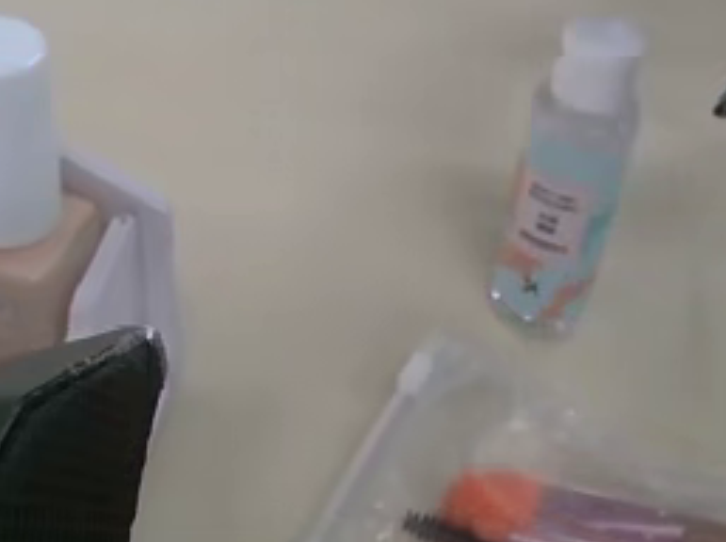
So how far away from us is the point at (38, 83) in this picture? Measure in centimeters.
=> 23.5 cm
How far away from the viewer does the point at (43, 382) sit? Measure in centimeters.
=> 8.2 cm
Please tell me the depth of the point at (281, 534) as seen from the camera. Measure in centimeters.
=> 29.2 cm
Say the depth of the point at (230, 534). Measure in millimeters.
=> 291 mm
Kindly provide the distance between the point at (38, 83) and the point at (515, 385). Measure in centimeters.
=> 17.0 cm
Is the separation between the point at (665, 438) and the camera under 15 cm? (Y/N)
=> N
